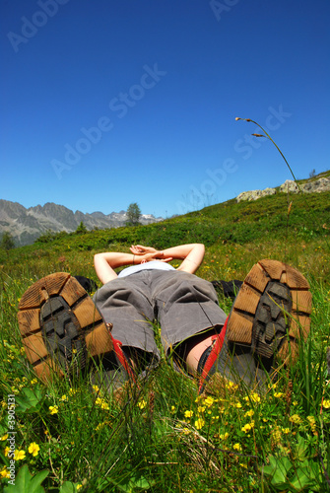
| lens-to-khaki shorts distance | 1.14 m |
